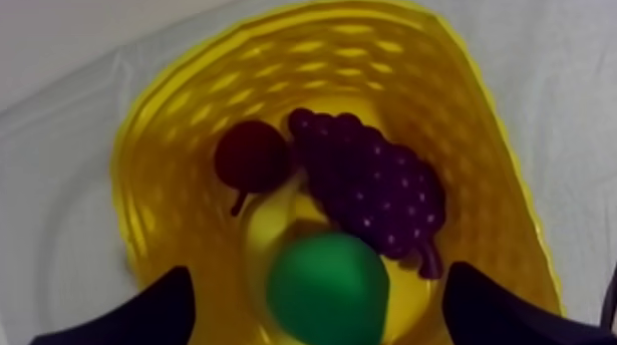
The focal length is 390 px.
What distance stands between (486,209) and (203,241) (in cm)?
17.5

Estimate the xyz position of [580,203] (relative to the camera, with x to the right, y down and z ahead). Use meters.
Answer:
(0.218, 0.025, 0.255)

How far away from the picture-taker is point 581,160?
0.258 metres

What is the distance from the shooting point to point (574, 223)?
0.254m

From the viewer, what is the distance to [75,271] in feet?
1.050

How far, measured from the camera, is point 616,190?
25.0 cm

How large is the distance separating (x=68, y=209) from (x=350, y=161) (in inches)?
10.99

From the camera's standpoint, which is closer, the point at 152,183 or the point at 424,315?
the point at 152,183

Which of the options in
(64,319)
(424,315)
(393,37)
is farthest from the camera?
(64,319)

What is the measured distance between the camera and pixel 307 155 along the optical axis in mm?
249

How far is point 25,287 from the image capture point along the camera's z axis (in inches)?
13.04

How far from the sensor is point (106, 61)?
13.12 inches

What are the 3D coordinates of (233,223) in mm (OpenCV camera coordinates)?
(-53, 36, 272)

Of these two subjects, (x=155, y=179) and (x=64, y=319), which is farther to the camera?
(x=64, y=319)

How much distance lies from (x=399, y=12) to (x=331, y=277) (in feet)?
0.507

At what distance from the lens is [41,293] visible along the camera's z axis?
326 millimetres

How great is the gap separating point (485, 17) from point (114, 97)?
337mm

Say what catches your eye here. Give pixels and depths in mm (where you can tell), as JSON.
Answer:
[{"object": "green pear", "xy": [327, 295]}, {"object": "small red fruit", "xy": [250, 156], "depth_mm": 255}, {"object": "yellow basket", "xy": [476, 111], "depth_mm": 191}]
